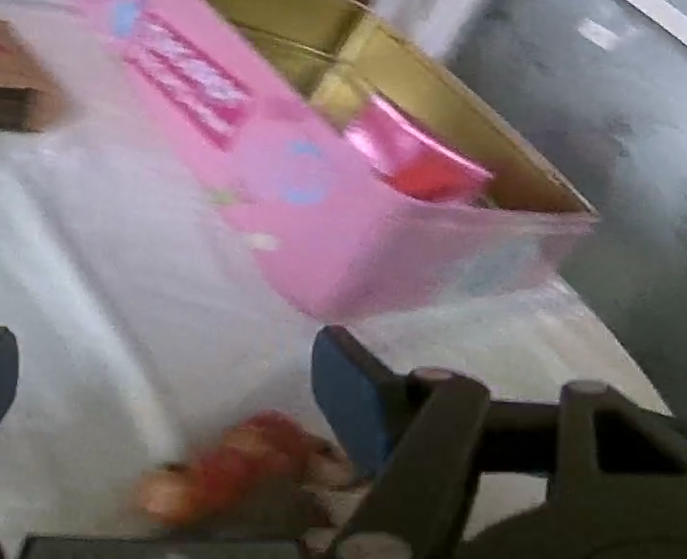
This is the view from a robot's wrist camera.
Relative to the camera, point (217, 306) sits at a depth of 278 mm.
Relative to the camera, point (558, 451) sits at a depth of 87 mm.
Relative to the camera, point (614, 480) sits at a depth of 77 mm.
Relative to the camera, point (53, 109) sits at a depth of 314 mm.
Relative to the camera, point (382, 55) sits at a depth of 636 mm.
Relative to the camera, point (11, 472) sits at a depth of 168 mm.
